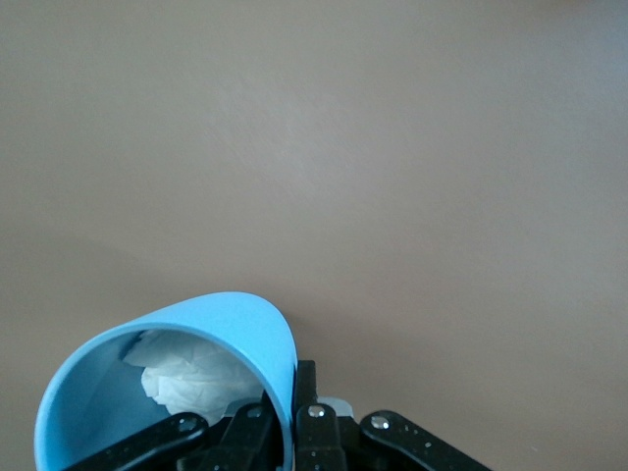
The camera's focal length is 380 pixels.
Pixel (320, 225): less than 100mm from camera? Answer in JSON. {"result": false}
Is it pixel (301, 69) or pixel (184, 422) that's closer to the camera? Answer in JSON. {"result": "pixel (184, 422)"}
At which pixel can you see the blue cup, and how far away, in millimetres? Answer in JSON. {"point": [103, 397], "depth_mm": 153}
